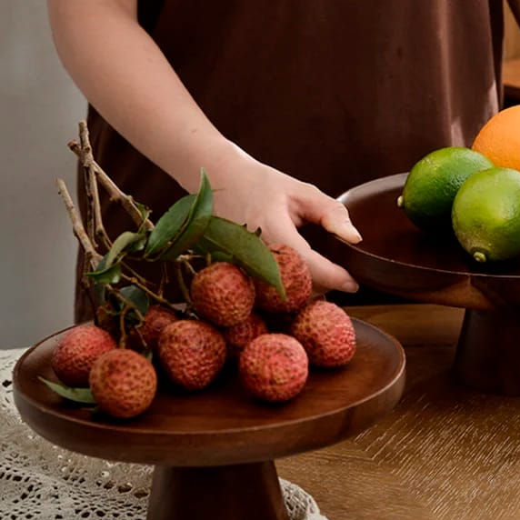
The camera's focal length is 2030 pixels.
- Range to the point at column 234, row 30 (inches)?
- Approximately 58.5 inches
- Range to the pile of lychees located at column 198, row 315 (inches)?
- Approximately 42.2 inches
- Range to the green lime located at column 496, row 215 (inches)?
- Approximately 47.6 inches
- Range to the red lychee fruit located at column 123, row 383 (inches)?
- Approximately 39.8 inches
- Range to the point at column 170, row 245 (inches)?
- Approximately 42.0 inches
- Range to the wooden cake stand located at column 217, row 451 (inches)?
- Approximately 39.5 inches
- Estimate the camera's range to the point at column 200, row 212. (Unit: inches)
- Approximately 41.7 inches
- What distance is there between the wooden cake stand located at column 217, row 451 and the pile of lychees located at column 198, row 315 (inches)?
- Approximately 3.8 inches
